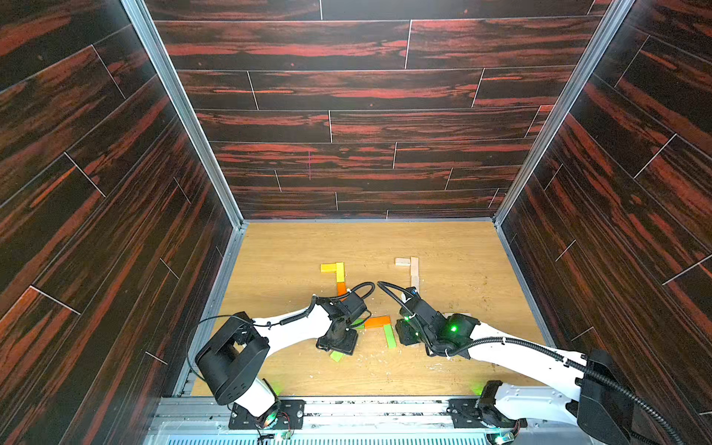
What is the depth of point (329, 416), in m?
0.759
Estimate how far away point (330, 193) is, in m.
1.122
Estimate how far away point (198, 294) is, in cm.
96.1
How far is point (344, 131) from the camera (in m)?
0.915
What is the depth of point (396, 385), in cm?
80.1
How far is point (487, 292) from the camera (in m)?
0.992
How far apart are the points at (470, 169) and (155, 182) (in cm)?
104.2
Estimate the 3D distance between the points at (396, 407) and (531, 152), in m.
0.968
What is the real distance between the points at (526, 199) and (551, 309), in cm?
41.8
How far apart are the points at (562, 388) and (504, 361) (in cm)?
8.7
